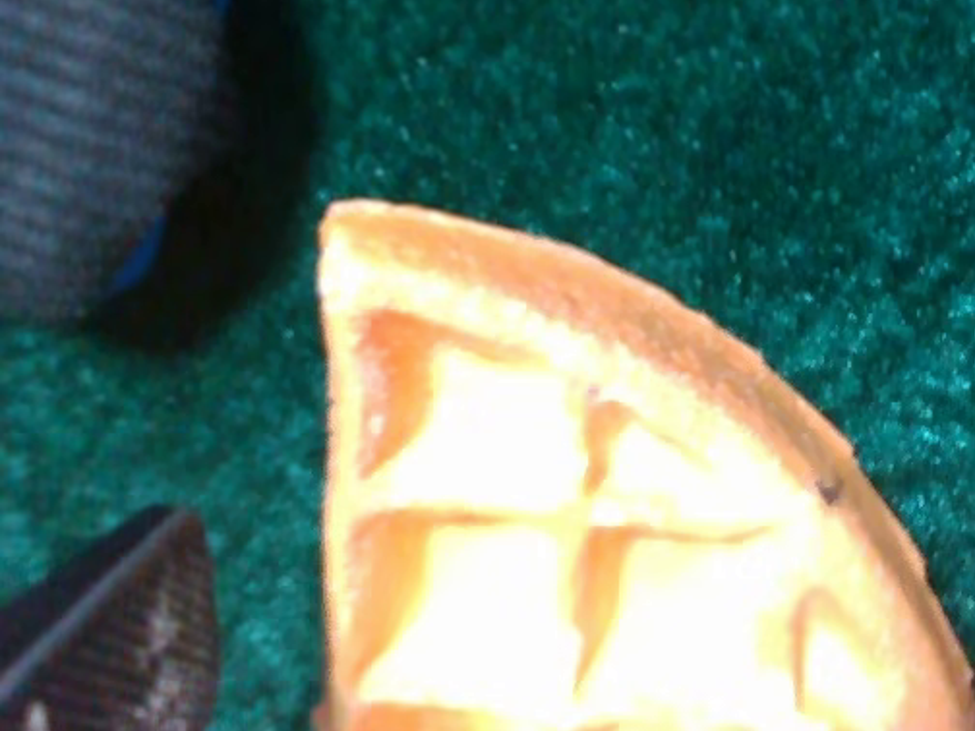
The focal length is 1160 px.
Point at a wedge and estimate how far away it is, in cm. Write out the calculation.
Location: (579, 550)
Opposite edges: (327, 470), (861, 470)
Span in pixels = 861 - 327 = 534 px
Real span ~ 6.0 cm
Depth = focal length * real span / span in pixels = 1160 * 6.0 / 534 = 13.0 cm
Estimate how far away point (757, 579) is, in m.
0.129
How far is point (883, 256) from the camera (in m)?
0.156
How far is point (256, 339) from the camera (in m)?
0.158
